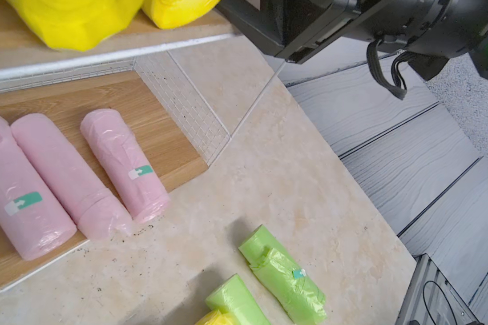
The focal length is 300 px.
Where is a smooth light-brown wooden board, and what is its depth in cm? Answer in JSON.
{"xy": [119, 91], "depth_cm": 43.3}
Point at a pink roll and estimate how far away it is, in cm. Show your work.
Pixel: (105, 130)
Endpoints: (107, 173), (143, 152)
Apparent size = sqrt((143 - 107)^2 + (173 - 152)^2) = 42 px
Real size ≈ 4.5 cm
Distance from the camera = focal length * real size / apparent size = 300 * 4.5 / 42 = 32.1 cm
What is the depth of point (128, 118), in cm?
41.7
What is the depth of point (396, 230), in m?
0.74
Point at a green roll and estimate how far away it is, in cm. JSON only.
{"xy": [232, 298], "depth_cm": 34.3}
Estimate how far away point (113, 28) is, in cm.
12.4
